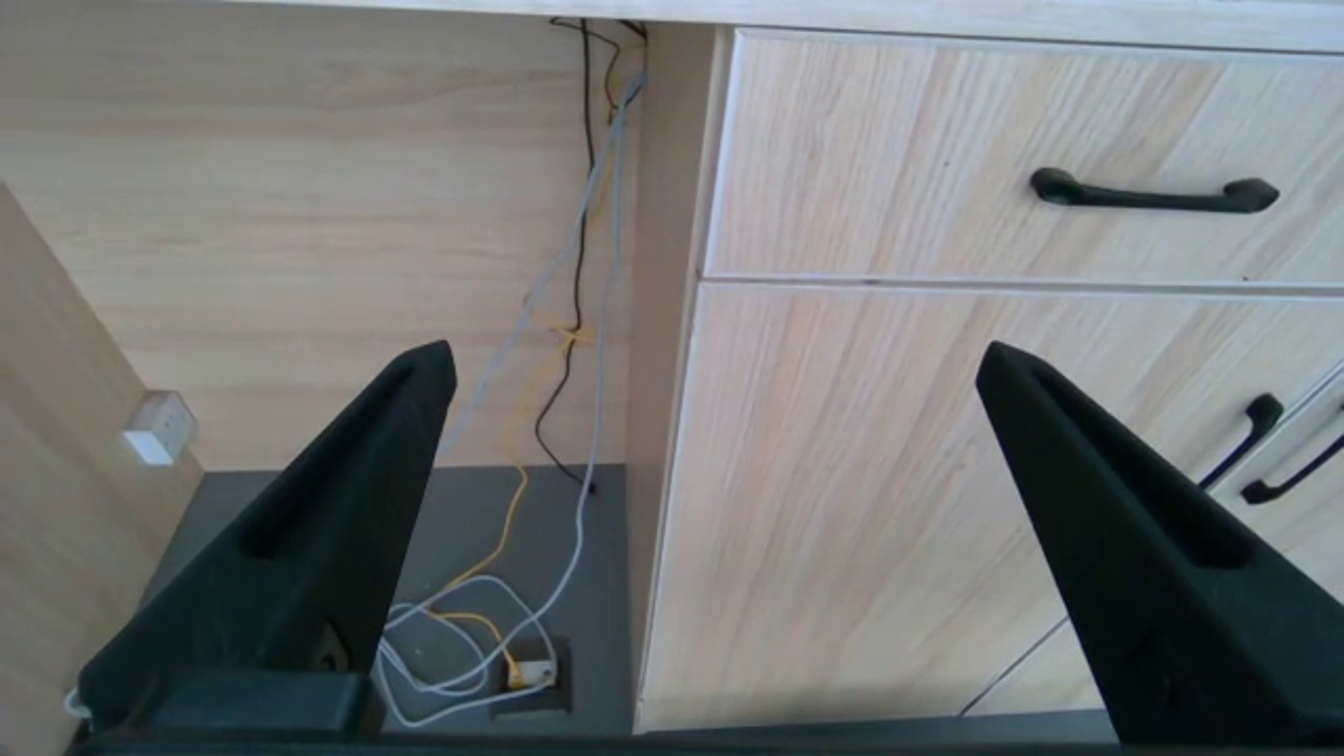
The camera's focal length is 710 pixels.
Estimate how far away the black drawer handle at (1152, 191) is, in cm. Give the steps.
Actual size ≈ 12.2 cm
Endpoints: (1029, 185), (1277, 198)
Apparent size = √((1277 − 1029)² + (198 − 185)²) = 248 px
Distance from the camera = focal length × actual size ÷ apparent size = 710 × 12.2 ÷ 248 = 34.9 cm
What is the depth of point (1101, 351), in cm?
41.9
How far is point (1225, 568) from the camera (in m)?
0.082
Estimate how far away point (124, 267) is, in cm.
93.6
